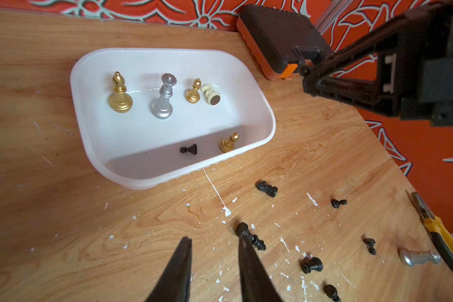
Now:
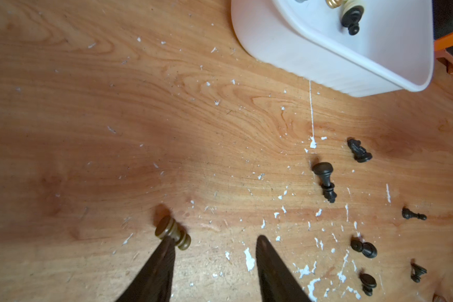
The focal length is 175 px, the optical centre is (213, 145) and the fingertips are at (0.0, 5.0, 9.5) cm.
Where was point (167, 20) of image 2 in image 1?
[55, 213]
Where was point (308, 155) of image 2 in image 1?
[227, 225]
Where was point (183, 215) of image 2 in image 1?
out of view
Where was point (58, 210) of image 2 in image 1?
out of view
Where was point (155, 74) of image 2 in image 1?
[57, 266]
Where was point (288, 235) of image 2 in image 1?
out of view
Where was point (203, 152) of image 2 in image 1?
[128, 299]
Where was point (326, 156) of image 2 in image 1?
[244, 212]
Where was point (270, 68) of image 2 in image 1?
[162, 183]
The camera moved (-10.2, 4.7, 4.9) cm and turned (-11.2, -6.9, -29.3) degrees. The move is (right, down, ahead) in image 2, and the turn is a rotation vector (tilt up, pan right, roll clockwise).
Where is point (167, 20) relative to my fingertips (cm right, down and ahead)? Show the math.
In image 1: (55, 213)
Lens distortion: small, but non-square pixels can throw off triangulation
Depth ≈ 14.8 cm
Right of the camera ≈ -3.9 cm
Down from the camera ≈ -9.9 cm
From the fingertips = (right, down, depth) − fingertips = (-3.9, -9.9, 14.8) − (0.0, 5.0, 9.5) = (-3.9, -14.9, 5.3) cm
If I closed now, would that point be between the fingertips? no
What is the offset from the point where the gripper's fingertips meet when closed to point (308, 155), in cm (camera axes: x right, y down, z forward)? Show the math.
In image 1: (227, 225)
Lens distortion: small
Corrected for the turn = (227, 225) rotated by (11.2, 6.9, 29.3) degrees = (216, 190)
Shift in x = 216 − 308 = -92 px
Pixels from centre = 216 − 213 = 3 px
Depth = (focal length × move right − pixels from centre × move ahead) / shift = (175 × (-10.2) − 3 × 4.9) / (-92) = (-1785 − 14.7) / (-92) = -1799.7 / (-92) = 19.6 cm
Right of the camera = (x − centre x) × depth / focal length = (308 − 213) × 19.6 / 175 = 10.6 cm
Down from the camera = (y − centre y) × depth / focal length = (155 − 145) × 19.6 / 175 = 1.1 cm
From the fingertips = (right, down, depth) − fingertips = (10.6, 1.1, 19.6) − (0.0, 5.0, 9.5) = (10.6, -3.9, 10.1) cm
If I closed now, would that point be between the fingertips? no
